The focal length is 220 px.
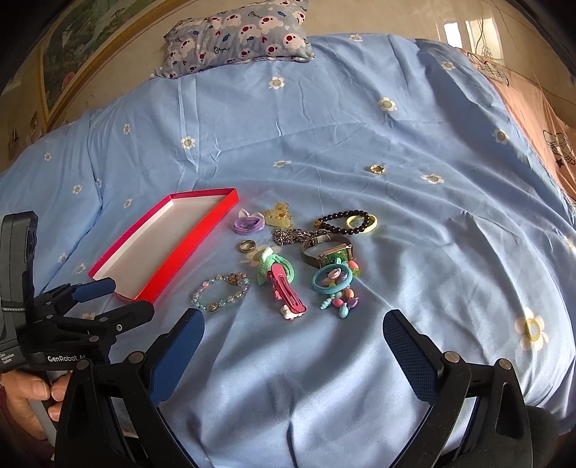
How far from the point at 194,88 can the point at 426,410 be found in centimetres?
87.6

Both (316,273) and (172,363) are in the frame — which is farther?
(316,273)

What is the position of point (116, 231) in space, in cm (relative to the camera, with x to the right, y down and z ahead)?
(-51.8, -4.5, 49.9)

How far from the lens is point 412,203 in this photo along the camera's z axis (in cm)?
27.4

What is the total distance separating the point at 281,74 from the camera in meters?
0.516

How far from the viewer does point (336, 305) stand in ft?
0.606

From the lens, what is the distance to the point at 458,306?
0.150 metres

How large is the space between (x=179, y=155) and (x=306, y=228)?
1.761 feet

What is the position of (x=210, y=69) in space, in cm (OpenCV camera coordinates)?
(-27.3, -59.3, 52.4)

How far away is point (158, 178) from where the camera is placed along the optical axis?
0.611 metres

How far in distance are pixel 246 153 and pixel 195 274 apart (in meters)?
0.421

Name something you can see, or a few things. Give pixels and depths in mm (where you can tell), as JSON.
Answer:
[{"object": "teal hair tie", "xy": [331, 280]}, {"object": "black bead bracelet", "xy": [341, 221]}, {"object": "red hair clip", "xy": [284, 292], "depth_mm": 200}, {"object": "watch", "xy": [325, 250]}, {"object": "small gold ring", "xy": [377, 169]}, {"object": "patterned pillow", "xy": [237, 36]}]

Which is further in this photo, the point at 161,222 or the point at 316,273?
the point at 161,222

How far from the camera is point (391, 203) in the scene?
28.7 cm

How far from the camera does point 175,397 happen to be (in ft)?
0.449

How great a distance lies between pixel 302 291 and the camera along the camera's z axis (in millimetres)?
212

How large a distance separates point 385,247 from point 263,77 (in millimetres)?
621

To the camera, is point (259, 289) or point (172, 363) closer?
point (172, 363)
